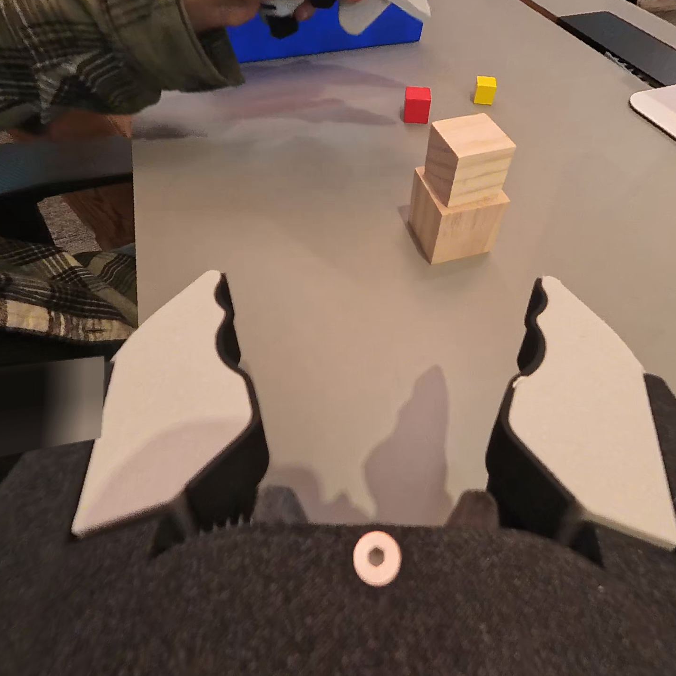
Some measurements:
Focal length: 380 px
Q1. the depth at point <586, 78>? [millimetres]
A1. About 400 millimetres from the camera.

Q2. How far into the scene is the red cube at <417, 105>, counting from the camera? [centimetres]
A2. Looks like 34.8 centimetres.

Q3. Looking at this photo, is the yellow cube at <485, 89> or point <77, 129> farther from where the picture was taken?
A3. Point <77, 129> is deeper.

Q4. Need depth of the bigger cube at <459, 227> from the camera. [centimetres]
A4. I'd estimate 24.6 centimetres.

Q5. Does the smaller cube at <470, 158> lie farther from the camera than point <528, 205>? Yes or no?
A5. no

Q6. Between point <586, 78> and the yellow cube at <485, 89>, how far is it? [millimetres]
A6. They're about 159 millimetres apart.

